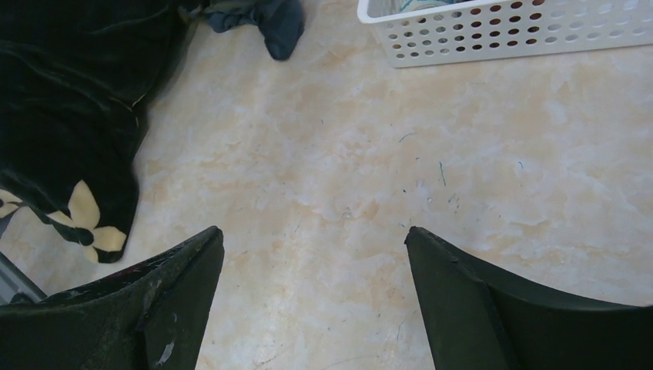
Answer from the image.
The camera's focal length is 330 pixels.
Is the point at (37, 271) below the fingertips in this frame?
yes
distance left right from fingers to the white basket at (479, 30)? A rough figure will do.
right 14 cm
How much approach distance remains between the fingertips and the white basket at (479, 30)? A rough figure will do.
22 cm
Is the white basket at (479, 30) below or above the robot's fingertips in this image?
above
